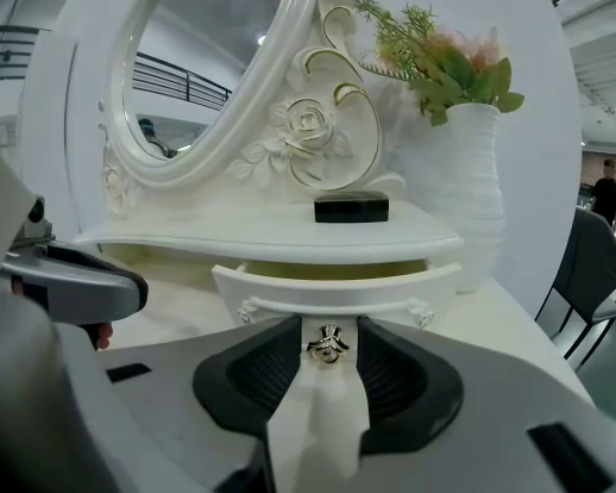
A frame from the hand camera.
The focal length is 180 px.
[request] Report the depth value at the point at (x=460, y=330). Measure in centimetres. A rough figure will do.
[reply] Looks like 12 centimeters.
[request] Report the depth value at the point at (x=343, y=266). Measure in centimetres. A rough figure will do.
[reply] Looks like 11 centimeters.
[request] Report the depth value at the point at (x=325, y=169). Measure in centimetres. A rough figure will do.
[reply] Looks like 21 centimeters.
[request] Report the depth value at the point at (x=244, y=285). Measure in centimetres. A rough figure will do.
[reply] Looks like 12 centimeters.
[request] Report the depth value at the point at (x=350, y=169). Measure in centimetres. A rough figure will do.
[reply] Looks like 20 centimeters.
